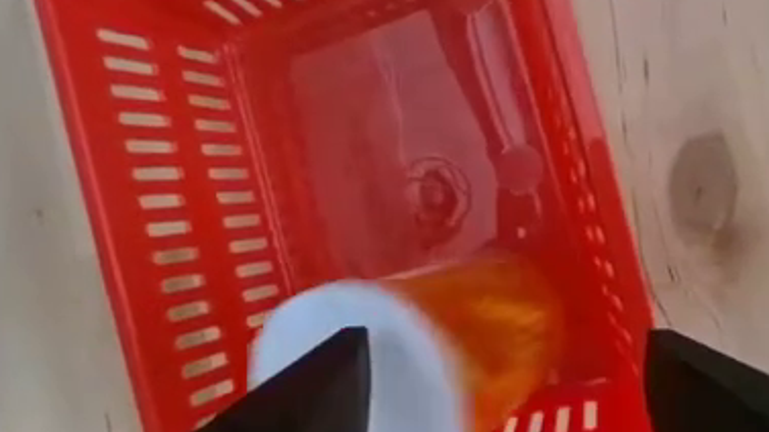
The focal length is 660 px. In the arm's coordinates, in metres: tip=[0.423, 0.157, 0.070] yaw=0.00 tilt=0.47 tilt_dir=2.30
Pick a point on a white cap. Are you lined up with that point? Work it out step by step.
White cap: at (417, 402)
Going straight down, the gripper lands at: (573, 308)
Gap right in the image ~ -0.014 m
Gap up in the image ~ -0.008 m
Image right, in the arm's axes = (cos(yaw), sin(yaw)) = (cos(0.00), sin(0.00)) = (1.000, 0.000)
Image up, in the arm's axes = (-sin(yaw), cos(yaw)) = (0.000, 1.000)
Move = gap right * image right + gap up * image up = -0.014 * (1.000, 0.000) + (-0.008) * (0.000, 1.000) = (-0.014, -0.008) m
Target = tip + move = (0.423, 0.157) + (-0.014, -0.008) = (0.409, 0.149) m
Distance to move = sqrt((-0.014)**2 + (-0.008)**2) = 0.016 m
Lined up (within 0.02 m)? 0.016 < 0.02, so yes
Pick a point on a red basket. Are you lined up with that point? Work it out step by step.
Red basket: at (313, 37)
Going straight down, the gripper lands at: (573, 308)
Gap right in the image ~ -0.072 m
Gap up in the image ~ 0.075 m
Image right, in the arm's axes = (cos(yaw), sin(yaw)) = (cos(0.00), sin(0.00)) = (1.000, 0.000)
Image up, in the arm's axes = (-sin(yaw), cos(yaw)) = (0.000, 1.000)
Move = gap right * image right + gap up * image up = -0.072 * (1.000, 0.000) + 0.075 * (0.000, 1.000) = (-0.072, 0.075) m
Target = tip + move = (0.423, 0.157) + (-0.072, 0.075) = (0.351, 0.232) m
Distance to move = sqrt((-0.072)**2 + 0.075**2) = 0.104 m
Lined up (within 0.02 m)? 0.104 >= 0.02, so no
